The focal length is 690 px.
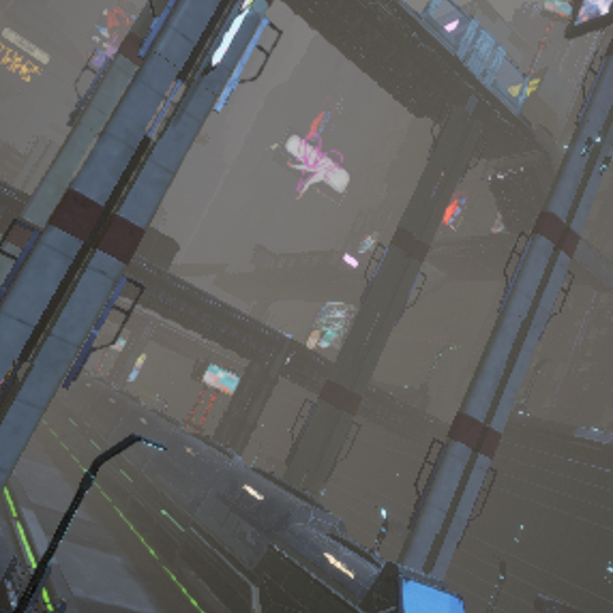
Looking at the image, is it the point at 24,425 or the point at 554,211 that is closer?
the point at 24,425

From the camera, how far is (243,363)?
244 ft

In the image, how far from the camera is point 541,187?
144ft

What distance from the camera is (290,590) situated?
835 inches

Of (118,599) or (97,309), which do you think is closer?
(97,309)

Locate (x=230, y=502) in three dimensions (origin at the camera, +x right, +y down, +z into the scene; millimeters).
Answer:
(-2847, 7868, 27692)

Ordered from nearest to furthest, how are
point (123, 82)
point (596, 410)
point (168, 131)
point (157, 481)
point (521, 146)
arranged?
point (168, 131) → point (123, 82) → point (157, 481) → point (521, 146) → point (596, 410)

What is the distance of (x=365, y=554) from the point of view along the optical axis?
20.9 m

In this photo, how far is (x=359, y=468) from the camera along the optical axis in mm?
52033

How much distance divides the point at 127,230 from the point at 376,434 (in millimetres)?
35955

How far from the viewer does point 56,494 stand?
3948 centimetres

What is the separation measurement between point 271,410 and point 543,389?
87.4 feet

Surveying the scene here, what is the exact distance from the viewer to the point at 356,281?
68303 millimetres

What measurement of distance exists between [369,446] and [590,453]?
768 inches

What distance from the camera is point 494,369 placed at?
25891 millimetres

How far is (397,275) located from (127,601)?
66.5ft

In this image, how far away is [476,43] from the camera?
40186 mm

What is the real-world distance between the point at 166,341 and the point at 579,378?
130 ft

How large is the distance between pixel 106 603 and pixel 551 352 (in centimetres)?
4164

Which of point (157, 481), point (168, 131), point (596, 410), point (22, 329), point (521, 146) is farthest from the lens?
point (596, 410)

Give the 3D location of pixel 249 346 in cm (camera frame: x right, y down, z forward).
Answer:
(-307, 243, 4123)

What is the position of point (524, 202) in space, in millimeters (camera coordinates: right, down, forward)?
(14527, -6796, 43948)

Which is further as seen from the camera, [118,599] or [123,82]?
[123,82]
